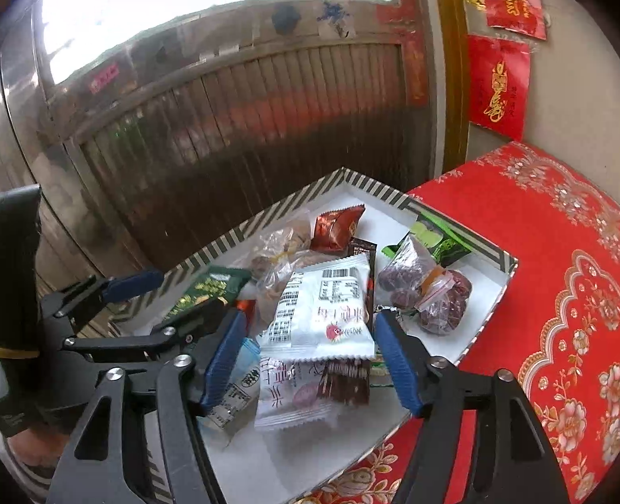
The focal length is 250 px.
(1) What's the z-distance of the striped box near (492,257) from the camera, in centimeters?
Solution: Estimated at 16.9 centimeters.
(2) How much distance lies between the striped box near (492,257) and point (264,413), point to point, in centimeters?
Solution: Approximately 20.8 centimeters.
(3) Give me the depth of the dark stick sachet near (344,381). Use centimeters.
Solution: Its depth is about 11.4 centimeters.
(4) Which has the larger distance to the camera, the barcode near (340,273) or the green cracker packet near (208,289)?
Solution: the green cracker packet
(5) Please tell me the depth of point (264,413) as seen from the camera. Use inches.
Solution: It's about 4.5 inches away.
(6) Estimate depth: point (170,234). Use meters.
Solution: 0.362 meters from the camera.
